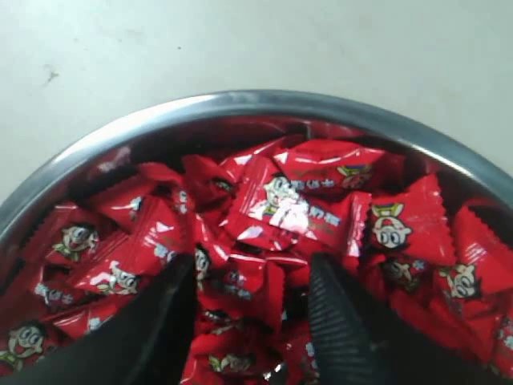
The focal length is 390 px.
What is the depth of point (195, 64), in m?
0.167
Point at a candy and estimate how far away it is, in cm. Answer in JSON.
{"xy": [409, 220], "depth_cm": 12.4}
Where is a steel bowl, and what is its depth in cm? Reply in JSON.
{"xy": [170, 130], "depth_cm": 13.3}
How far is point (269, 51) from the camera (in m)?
0.163
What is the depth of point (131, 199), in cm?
14.8
